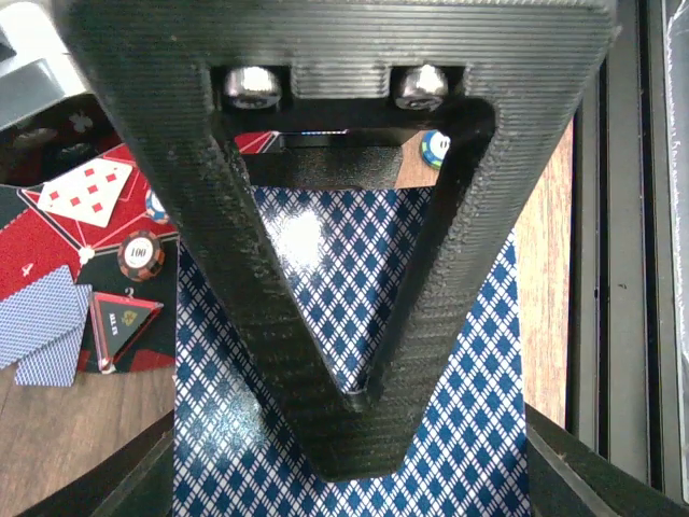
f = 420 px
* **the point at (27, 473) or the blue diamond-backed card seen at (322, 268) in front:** The blue diamond-backed card seen at (322, 268)
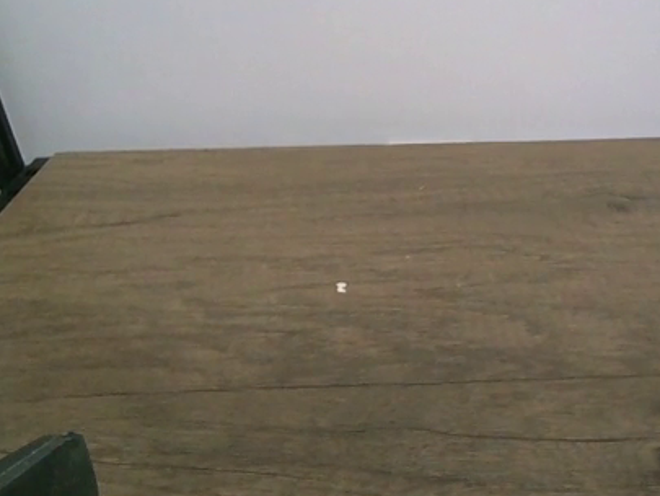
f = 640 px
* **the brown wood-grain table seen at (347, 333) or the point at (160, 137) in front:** The brown wood-grain table seen at (347, 333)
